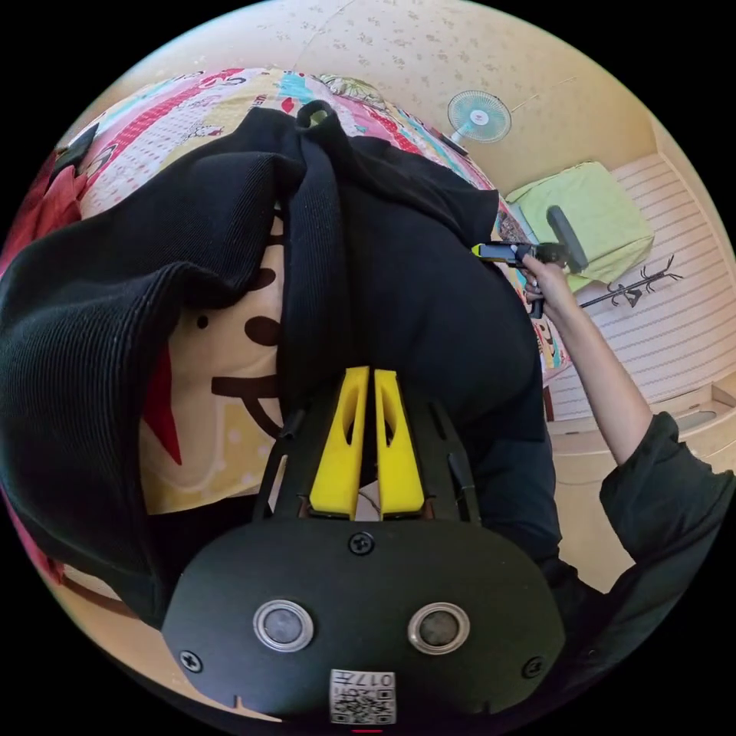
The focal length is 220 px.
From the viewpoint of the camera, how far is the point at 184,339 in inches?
3.63

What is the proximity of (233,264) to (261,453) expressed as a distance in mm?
114

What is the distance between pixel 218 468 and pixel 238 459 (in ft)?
0.044

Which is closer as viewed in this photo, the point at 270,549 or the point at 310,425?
the point at 270,549

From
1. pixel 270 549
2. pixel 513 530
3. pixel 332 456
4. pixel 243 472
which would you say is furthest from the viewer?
pixel 513 530

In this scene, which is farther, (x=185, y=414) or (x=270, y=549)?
(x=185, y=414)

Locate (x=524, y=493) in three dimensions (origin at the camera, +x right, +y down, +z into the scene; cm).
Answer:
(26.9, 21.0, 29.2)

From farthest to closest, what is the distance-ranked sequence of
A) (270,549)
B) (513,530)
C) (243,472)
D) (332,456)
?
(513,530)
(243,472)
(332,456)
(270,549)

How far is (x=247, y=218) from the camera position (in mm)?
105

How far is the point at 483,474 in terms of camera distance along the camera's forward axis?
0.363m

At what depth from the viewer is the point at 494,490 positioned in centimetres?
32.7

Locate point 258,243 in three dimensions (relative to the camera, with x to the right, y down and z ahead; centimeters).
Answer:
(-7.5, -8.7, 11.6)

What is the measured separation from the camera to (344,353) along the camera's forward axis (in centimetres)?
14.1

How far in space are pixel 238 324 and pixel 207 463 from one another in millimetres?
81

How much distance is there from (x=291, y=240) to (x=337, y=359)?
0.288 ft

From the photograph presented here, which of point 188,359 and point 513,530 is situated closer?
point 188,359

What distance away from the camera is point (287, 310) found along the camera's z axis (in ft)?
0.399

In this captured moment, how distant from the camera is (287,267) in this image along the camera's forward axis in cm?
12.7

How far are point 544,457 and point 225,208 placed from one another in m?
0.551

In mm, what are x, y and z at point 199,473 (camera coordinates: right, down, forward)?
(-97, 55, 90)

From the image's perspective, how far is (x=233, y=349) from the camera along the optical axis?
4.22 inches

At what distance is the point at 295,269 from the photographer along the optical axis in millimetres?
121

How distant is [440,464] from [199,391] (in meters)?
0.122
